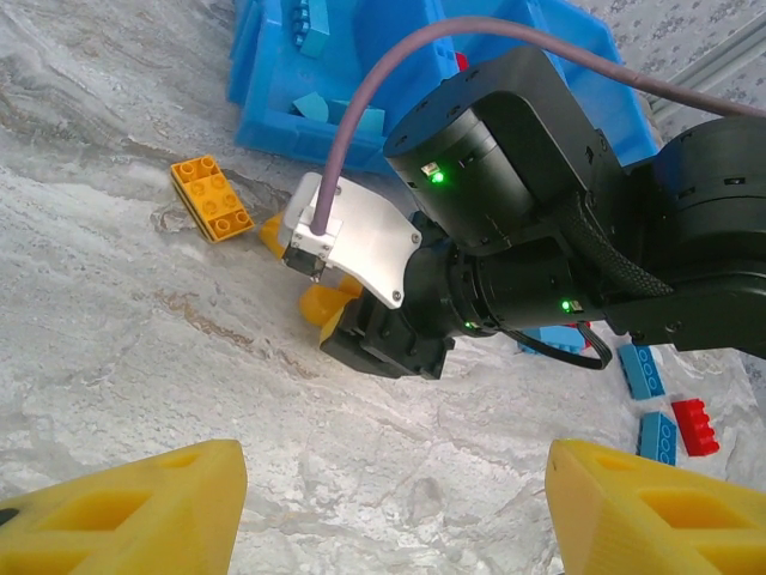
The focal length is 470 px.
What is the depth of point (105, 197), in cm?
31.6
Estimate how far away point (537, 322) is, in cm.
22.4
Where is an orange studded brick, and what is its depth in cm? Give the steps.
Position in the image: (211, 198)
Edge pixels: (186, 160), (234, 236)
Apparent span = √((234 − 186)² + (236 − 160)²) = 90 px
Physical span ≈ 6.2 cm
Distance = focal length × physical span ÷ apparent span = 470 × 6.2 ÷ 90 = 32.4 cm
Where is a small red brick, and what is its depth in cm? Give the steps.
Position in the image: (697, 425)
Edge pixels: (686, 400), (705, 455)
Apparent span = √((705 − 686)² + (455 − 400)²) = 58 px
Physical span ≈ 6.3 cm
Distance = focal length × physical span ÷ apparent span = 470 × 6.3 ÷ 58 = 51.1 cm
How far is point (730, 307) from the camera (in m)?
0.156
